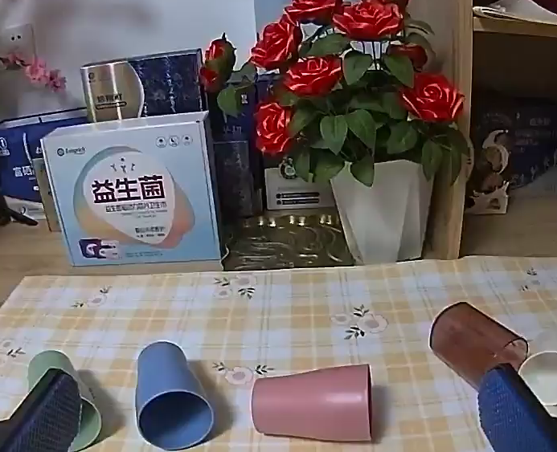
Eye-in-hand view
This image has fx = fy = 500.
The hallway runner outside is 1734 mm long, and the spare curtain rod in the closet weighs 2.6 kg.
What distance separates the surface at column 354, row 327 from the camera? It's roughly 58.5 centimeters from the lens.
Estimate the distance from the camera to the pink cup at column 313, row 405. It's about 40.7 centimeters away.
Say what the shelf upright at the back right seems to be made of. Wood or wood-effect board
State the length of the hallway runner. The hallway runner is 1734 mm long.
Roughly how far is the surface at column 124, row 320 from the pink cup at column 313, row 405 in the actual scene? 32.0 centimeters or so.
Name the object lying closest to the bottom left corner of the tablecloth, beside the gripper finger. It is a green cup lying on its side.
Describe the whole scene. Several cups in different colours lie on their sides on a yellow and white checked tablecloth with a floral pattern. Behind them are a white pot of red roses, a shiny tray and several printed boxes. Dark gripper fingers show at the lower left and lower right edges.
